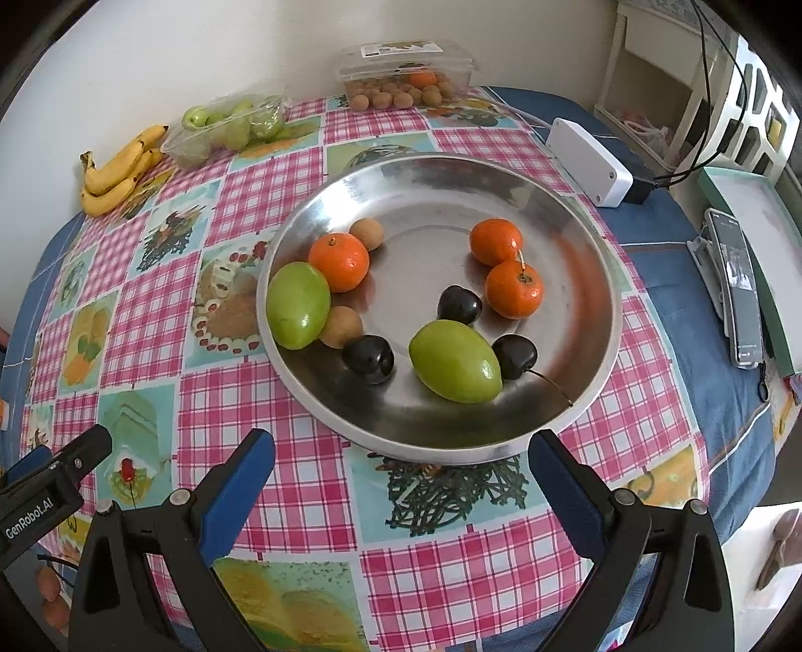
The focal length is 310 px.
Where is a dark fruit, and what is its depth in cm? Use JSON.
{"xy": [369, 356], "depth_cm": 16.1}
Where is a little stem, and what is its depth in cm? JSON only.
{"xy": [539, 374], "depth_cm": 16.9}
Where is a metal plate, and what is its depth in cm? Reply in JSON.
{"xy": [427, 200], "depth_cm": 23.7}
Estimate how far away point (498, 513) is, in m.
0.144
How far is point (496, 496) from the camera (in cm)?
14.9
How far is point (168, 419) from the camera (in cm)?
17.4
